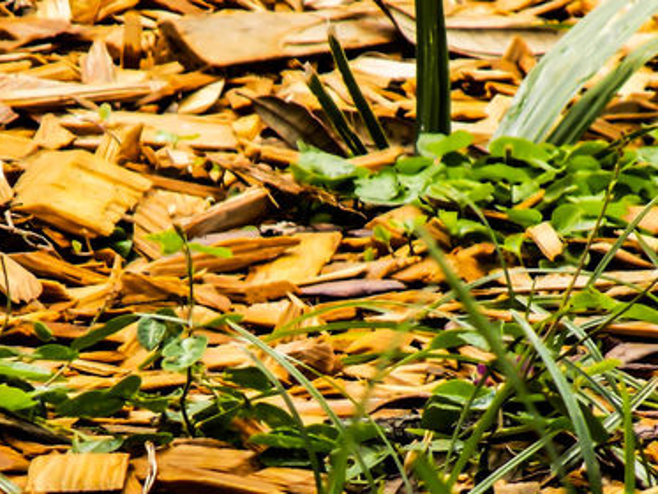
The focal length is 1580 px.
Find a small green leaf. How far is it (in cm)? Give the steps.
Location: (103, 332)
Endpoints: (73, 348), (134, 314)
Size in pixels = sqrt((134 - 73)^2 + (348 - 314)^2) = 70 px
Physical size: about 2.2 cm
Distance = focal length * physical size / size in pixels = 1580 * 2.2 / 70 = 49.7 cm
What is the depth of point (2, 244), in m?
0.681
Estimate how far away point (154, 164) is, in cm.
76.2
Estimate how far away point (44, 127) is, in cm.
78.4
